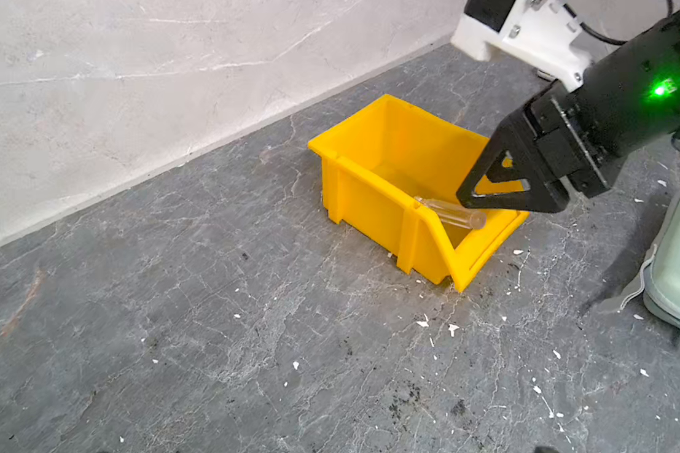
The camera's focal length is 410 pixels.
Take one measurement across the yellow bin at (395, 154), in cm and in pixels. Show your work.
Physical span ≈ 12.9 cm
Edges: (374, 240), (456, 125)
Span in pixels = √((456 - 374)² + (240 - 125)²) = 141 px
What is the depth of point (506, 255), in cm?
40.6
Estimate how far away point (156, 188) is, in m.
0.491
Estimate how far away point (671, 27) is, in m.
0.216
